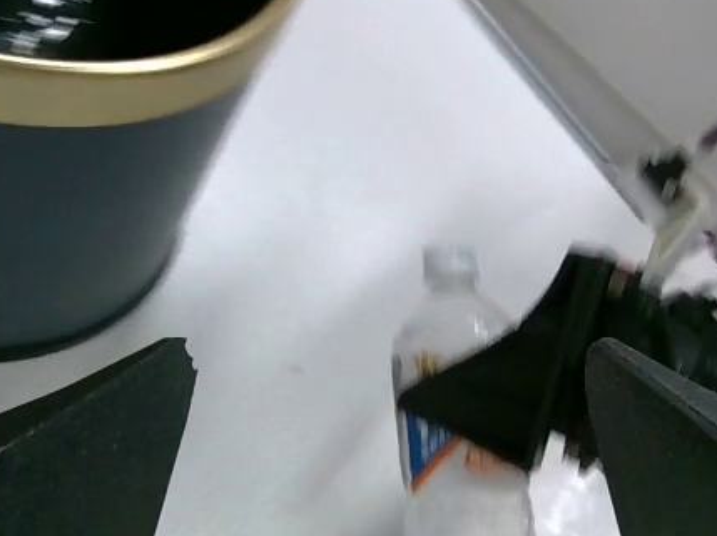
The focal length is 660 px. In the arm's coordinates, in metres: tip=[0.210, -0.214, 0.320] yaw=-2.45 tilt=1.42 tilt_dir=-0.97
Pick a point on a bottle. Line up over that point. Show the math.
Bottle: at (34, 10)
Spot straight below the gripper: (146, 527)
Error right in the image ≈ -0.120 m
Error up in the image ≈ 0.220 m
Image right, in the arm's axes = (cos(yaw), sin(yaw)) = (cos(-2.45), sin(-2.45)) = (-0.770, -0.638)
Image up, in the arm's axes = (-sin(yaw), cos(yaw)) = (0.638, -0.770)
Move = error right × image right + error up × image up = -0.120 × (-0.770, -0.638) + 0.220 × (0.638, -0.770) = (0.233, -0.093) m
Target = tip + move = (0.210, -0.214) + (0.233, -0.093) = (0.443, -0.307) m
Length of the move = √(0.233² + (-0.093)²) = 0.251 m
Lined up before the move (within 0.02 m)? 0.251 ≥ 0.02, so no
